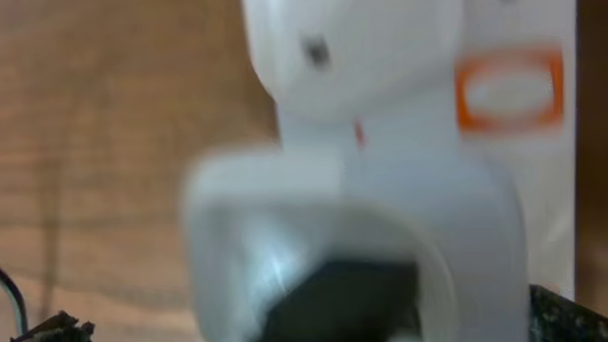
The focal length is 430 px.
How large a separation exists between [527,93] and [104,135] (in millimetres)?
145

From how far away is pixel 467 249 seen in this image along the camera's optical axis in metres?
0.069

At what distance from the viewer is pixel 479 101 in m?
0.092

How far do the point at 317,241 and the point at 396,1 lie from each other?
0.172ft

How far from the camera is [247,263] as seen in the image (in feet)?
0.266

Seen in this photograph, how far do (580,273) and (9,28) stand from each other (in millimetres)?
220

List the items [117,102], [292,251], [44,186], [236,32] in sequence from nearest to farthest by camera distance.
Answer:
[292,251], [236,32], [117,102], [44,186]

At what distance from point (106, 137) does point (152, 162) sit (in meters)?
0.023

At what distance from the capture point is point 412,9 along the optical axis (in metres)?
0.090

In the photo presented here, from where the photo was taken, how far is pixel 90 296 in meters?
0.188

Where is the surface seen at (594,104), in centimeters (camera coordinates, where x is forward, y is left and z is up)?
(10.8, -7.0, 1.6)

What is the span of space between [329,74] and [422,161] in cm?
3.4

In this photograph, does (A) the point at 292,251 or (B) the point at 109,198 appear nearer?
(A) the point at 292,251

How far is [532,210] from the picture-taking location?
9.6 cm

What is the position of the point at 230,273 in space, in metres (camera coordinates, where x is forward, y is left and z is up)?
(0.084, 0.015, -0.020)

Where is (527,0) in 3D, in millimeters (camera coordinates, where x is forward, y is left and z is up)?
(88, -44, 34)

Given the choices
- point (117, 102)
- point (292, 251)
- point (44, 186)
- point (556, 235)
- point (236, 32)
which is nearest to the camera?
point (292, 251)

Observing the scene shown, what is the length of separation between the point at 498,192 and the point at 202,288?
0.195 feet

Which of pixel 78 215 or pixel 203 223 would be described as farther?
pixel 78 215

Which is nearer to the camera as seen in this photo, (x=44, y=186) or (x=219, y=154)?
(x=219, y=154)

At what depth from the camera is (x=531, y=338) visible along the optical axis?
79 mm

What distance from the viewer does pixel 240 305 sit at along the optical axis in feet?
0.277

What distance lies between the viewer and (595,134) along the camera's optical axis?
0.356 ft
